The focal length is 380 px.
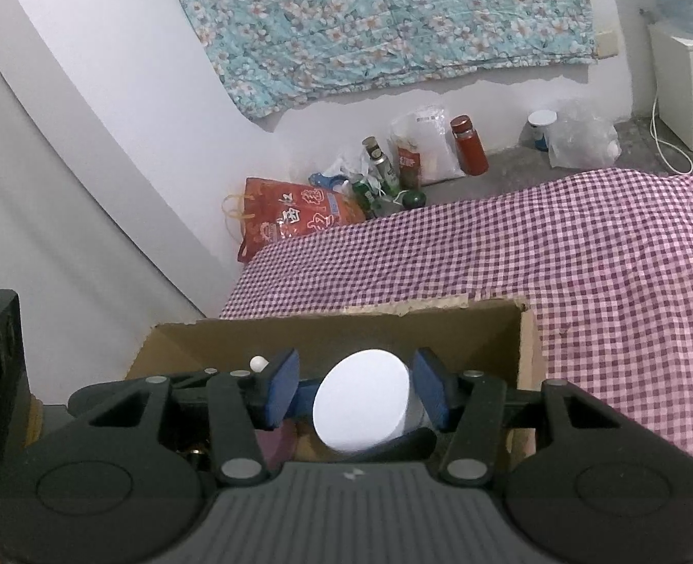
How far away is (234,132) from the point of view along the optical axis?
1230mm

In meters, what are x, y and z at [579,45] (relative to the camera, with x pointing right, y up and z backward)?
(0.706, 0.716, -0.852)

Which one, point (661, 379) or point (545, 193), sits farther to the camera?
point (545, 193)

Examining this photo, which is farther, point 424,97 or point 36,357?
point 424,97

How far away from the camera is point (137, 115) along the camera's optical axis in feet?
2.92

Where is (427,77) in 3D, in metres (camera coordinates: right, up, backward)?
(0.258, 0.655, -1.099)

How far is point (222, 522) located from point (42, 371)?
4.189ft

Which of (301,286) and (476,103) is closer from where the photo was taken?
(301,286)

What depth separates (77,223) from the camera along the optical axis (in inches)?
39.24

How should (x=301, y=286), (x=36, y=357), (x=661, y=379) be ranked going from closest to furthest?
(x=661, y=379)
(x=301, y=286)
(x=36, y=357)

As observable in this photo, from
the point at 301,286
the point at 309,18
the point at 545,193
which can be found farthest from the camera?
the point at 309,18

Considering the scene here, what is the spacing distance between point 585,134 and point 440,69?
499 mm

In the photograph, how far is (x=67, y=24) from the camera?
2.148 ft

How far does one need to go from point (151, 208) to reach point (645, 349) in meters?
1.12

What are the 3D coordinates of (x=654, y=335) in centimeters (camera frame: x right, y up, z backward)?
(21.6, -3.9, -20.6)

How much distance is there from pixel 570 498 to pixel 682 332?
24.4cm

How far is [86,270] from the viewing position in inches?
40.72

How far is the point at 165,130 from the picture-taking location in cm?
97.5

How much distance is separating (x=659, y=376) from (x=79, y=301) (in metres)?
1.35

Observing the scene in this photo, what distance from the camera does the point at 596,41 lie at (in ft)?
2.72

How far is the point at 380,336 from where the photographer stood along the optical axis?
0.18 meters

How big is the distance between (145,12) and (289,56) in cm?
52.8

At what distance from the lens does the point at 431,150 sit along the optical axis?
124.3 centimetres
